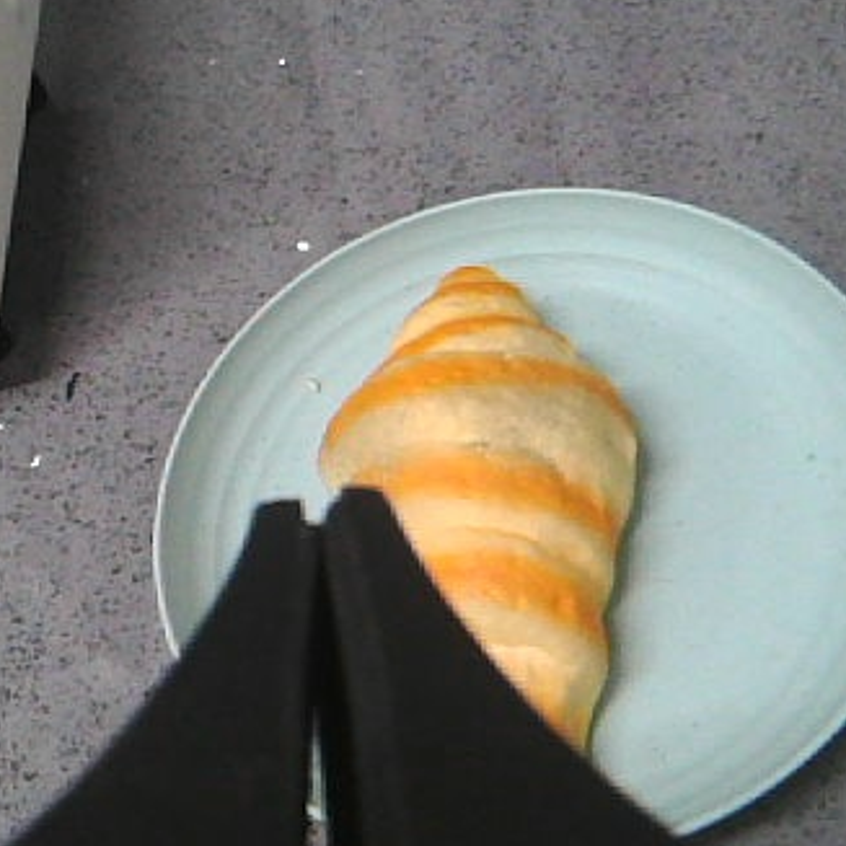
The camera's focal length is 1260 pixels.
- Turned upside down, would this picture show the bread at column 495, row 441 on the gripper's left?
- Yes
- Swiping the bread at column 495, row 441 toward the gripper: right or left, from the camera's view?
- Left
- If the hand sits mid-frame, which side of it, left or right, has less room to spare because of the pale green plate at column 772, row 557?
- Right
